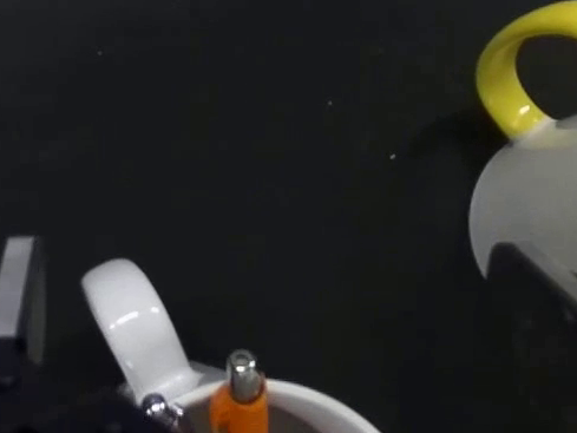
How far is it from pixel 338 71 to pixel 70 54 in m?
0.105

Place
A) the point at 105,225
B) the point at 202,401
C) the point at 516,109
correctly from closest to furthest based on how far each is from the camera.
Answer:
the point at 202,401 < the point at 105,225 < the point at 516,109

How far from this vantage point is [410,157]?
330 mm

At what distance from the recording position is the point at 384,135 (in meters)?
0.328

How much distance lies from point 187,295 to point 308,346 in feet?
0.159

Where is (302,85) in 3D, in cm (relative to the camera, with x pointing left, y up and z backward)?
(-0.5, 5.1, -32.3)

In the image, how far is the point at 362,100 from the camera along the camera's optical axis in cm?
32.8

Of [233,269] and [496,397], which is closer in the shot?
[233,269]

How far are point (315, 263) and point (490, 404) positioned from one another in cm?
8.1

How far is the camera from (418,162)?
1.084 feet

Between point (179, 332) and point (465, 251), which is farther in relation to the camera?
point (465, 251)

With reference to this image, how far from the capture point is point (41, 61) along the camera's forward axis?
0.296 meters

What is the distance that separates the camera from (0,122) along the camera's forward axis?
0.289 m

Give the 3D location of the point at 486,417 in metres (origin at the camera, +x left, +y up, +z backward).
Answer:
(-0.069, -0.073, -0.325)

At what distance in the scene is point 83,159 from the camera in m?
0.296

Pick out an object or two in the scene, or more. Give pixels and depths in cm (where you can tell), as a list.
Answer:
- black mat [187, 74]: 31.1 cm
- orange pen [238, 420]

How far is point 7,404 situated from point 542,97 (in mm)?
291

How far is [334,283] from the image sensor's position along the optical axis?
1.038 ft
